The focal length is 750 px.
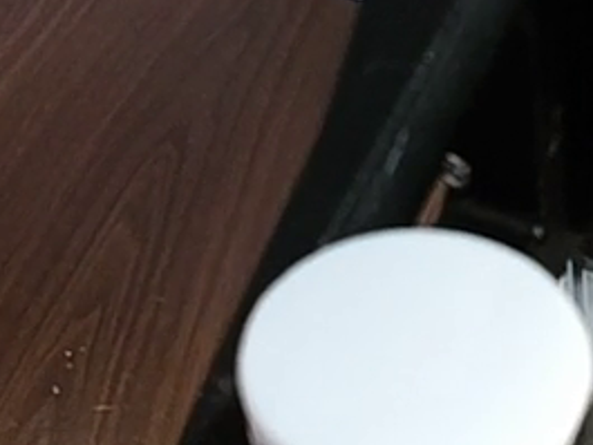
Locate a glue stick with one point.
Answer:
(417,372)

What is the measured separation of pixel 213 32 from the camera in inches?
23.00

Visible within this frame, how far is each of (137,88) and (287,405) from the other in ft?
1.63

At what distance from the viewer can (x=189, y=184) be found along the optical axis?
0.48 meters

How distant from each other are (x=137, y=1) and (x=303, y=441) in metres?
0.59

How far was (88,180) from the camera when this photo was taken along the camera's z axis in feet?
1.52

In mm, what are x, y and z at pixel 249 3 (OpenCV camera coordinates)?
(-42, -185, 623)

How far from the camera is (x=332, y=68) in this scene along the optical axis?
23.24 inches

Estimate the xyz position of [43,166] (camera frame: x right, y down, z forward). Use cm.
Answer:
(-16.0, -3.2, 45.9)

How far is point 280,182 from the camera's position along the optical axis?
500 mm

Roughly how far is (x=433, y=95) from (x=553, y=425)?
0.04 metres

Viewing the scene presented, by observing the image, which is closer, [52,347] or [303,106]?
[52,347]

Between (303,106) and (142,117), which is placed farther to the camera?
(303,106)

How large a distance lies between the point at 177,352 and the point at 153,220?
9.1 cm

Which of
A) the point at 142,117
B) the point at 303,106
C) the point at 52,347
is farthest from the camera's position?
the point at 303,106

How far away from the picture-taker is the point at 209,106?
529 millimetres

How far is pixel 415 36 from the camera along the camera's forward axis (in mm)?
74

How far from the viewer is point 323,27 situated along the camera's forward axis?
624 mm
